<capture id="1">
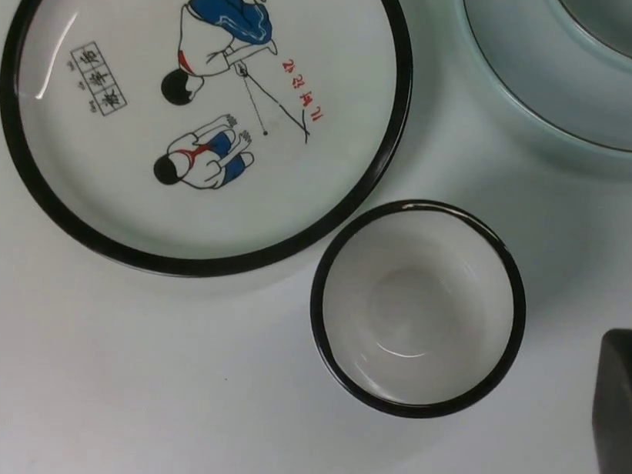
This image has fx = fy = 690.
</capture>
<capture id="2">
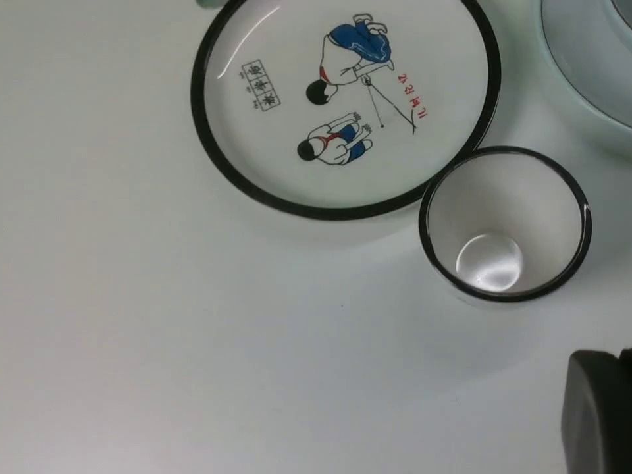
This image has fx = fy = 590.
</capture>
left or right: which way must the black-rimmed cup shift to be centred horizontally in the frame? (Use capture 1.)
left
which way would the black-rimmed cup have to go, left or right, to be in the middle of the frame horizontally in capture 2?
left
